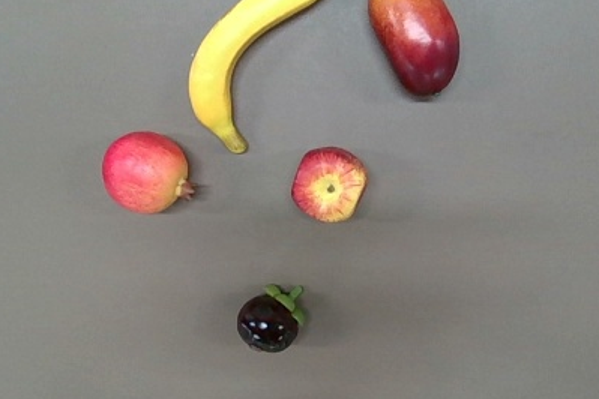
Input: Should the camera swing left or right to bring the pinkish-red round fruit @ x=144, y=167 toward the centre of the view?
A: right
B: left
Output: B
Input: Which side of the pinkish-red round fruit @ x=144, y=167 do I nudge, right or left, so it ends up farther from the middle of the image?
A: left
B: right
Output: B
